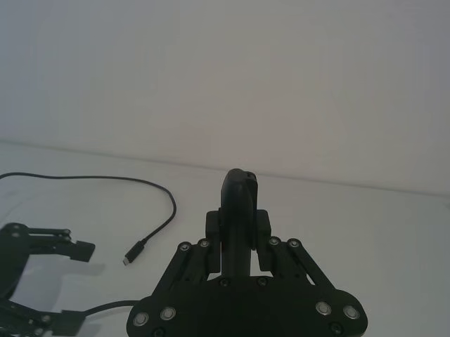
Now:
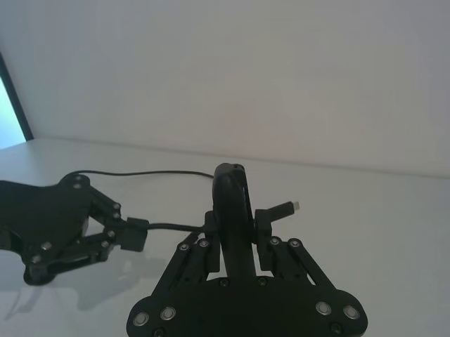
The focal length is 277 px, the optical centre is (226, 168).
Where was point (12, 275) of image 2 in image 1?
out of view
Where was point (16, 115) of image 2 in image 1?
out of view
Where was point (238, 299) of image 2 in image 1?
on the gripper
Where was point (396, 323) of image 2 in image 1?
hidden
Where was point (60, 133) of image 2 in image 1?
out of view
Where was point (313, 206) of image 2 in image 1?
hidden
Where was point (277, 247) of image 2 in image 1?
on the gripper
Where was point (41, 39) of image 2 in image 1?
out of view
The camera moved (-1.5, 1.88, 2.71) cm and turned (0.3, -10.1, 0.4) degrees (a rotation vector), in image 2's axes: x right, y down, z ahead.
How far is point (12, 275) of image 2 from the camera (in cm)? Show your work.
In image 1: out of view, so can't triangulate
Depth ~ 30.8 cm
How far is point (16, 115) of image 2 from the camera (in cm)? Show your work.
In image 1: out of view, so can't triangulate
Depth ~ 70.9 cm
